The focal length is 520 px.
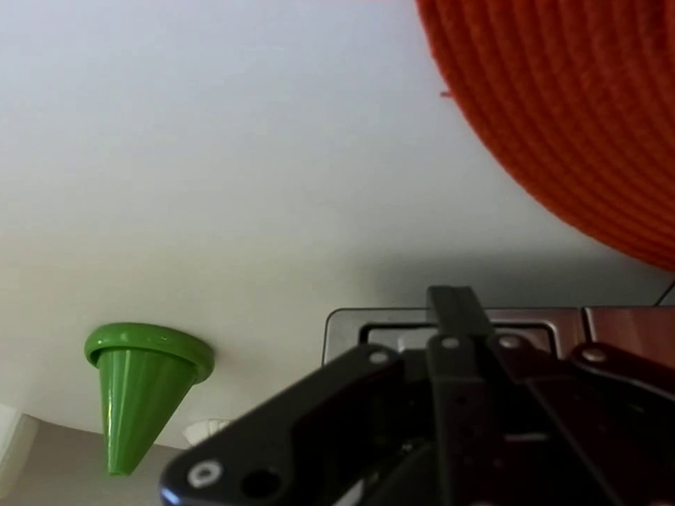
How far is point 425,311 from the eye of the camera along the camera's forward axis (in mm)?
180

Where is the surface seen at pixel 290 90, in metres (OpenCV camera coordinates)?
(-0.012, -0.043, 0.136)

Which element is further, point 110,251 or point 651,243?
point 110,251

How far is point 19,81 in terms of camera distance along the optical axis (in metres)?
0.142

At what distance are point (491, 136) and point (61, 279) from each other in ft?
0.650

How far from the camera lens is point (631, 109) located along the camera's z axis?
12.9 centimetres

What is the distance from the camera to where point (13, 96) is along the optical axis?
0.480 ft

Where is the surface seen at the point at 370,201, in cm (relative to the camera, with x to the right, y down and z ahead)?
(1.1, -1.7, 17.2)

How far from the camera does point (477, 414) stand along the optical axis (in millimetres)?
92

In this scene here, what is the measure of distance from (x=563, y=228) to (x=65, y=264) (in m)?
0.201

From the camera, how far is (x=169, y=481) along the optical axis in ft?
0.269

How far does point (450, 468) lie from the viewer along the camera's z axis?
7.6 centimetres

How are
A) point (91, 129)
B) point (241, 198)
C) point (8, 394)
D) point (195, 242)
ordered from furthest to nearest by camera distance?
point (8, 394)
point (195, 242)
point (241, 198)
point (91, 129)

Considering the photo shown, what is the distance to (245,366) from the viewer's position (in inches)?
12.70

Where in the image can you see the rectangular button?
[402, 339]

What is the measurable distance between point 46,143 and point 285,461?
0.420ft

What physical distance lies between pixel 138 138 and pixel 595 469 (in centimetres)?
14.3

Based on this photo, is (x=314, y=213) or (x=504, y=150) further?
(x=314, y=213)
